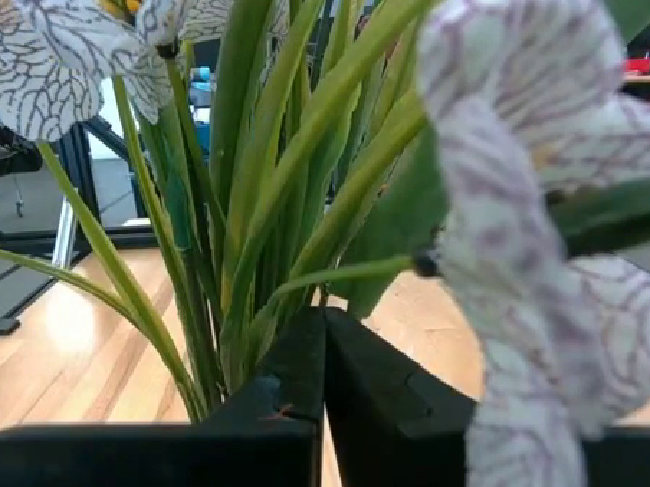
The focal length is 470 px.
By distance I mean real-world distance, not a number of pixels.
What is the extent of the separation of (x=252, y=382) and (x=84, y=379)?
0.410 metres

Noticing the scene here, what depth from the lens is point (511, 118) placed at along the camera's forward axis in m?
0.061

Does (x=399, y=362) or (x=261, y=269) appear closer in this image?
(x=399, y=362)

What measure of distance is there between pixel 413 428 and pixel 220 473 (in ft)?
0.100

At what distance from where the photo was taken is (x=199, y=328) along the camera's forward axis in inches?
5.43

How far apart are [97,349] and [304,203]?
41.2 centimetres

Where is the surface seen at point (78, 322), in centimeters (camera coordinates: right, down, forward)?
(-28.2, 9.0, 50.3)

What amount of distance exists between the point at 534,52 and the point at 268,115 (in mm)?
69

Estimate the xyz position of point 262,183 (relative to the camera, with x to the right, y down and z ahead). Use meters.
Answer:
(-0.017, -0.016, 0.121)

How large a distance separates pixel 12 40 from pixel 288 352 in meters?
0.114

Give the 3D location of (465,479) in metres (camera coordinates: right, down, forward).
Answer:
(0.013, 0.022, 0.044)

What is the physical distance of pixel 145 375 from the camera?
0.411 metres

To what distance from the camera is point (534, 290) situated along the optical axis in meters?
0.058

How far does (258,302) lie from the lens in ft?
0.444

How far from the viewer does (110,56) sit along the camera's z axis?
4.13 inches

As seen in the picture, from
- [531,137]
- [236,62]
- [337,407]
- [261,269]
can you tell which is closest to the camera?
[531,137]

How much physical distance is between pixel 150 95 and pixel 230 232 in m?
0.041

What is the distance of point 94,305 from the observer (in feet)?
1.786

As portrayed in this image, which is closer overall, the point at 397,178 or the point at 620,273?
the point at 620,273

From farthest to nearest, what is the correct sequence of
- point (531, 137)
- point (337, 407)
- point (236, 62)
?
point (236, 62)
point (337, 407)
point (531, 137)

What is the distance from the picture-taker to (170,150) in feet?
0.384

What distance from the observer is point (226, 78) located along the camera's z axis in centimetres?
11.2

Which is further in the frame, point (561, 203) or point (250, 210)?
point (250, 210)
